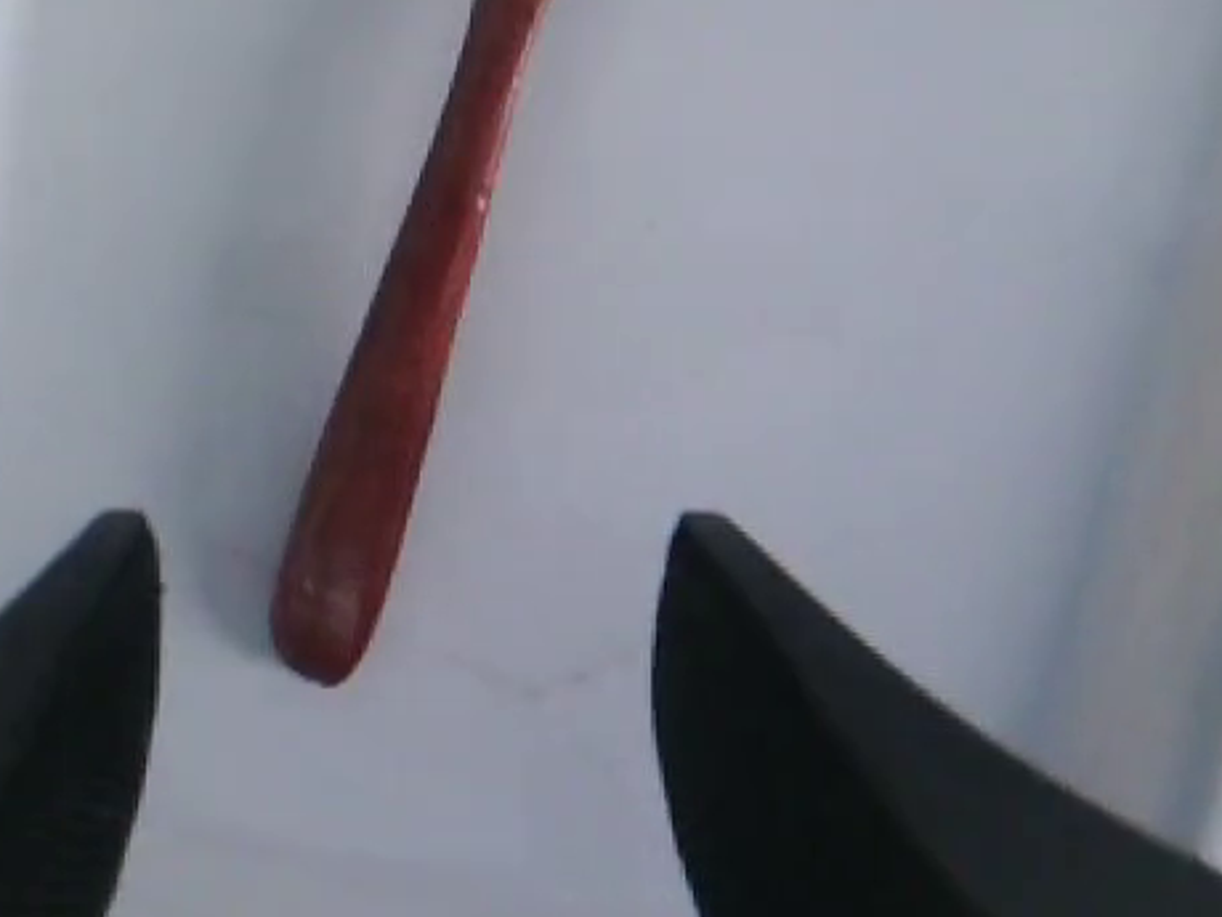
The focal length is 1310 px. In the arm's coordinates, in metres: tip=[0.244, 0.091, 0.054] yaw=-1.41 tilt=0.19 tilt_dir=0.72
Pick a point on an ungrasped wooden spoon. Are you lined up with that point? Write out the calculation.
Ungrasped wooden spoon: at (455, 221)
Going straight down, the gripper lands at: (461, 404)
Error right in the image ≈ -0.001 m
Error up in the image ≈ 0.027 m
Image right, in the arm's axes = (cos(yaw), sin(yaw)) = (cos(-1.41), sin(-1.41)) = (0.160, -0.987)
Image up, in the arm's axes = (-sin(yaw), cos(yaw)) = (0.987, 0.160)
Move = error right × image right + error up × image up = -0.001 × (0.160, -0.987) + 0.027 × (0.987, 0.160) = (0.026, 0.005) m
Target = tip + move = (0.244, 0.091) + (0.026, 0.005) = (0.270, 0.096) m
Length of the move = √(0.026² + 0.005²) = 0.026 m
Lined up (within 0.02 m)? 0.026 ≥ 0.02, so no
